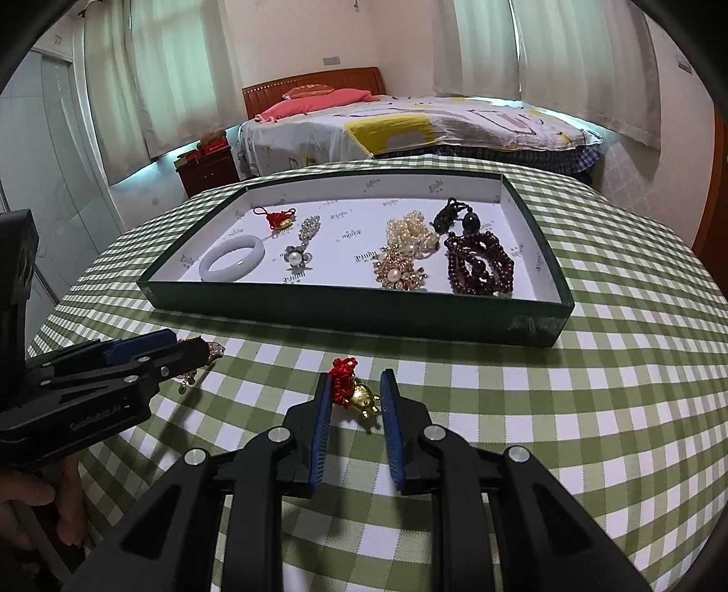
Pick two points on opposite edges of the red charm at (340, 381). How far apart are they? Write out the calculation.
Actual size ≈ 2.2 cm
Opposite edges: (337, 404), (344, 358)
Size in the image = √((344 - 337)² + (404 - 358)²) = 47 px
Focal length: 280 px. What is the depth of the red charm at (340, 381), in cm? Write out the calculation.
Distance = focal length · actual size / size in the image = 280 · 2.2 / 47 = 13.1 cm
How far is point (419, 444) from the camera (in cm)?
7.7
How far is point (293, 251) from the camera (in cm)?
21.6
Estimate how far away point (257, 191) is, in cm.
34.1
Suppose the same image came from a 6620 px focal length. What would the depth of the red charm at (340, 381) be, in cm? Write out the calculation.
Distance = focal length · actual size / size in the image = 6620 · 2.2 / 47 = 309.9 cm
